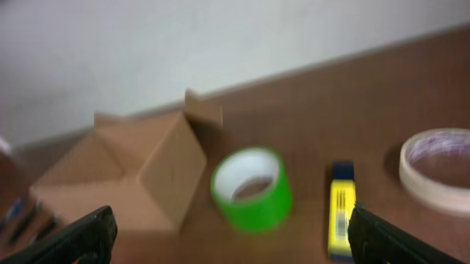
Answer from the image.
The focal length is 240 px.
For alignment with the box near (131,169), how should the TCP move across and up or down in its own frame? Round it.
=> Left 20 cm, down 19 cm.
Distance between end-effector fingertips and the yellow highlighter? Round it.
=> About 20 cm.
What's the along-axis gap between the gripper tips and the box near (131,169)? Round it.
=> About 32 cm.
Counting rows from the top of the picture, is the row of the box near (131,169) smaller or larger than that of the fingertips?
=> Smaller.
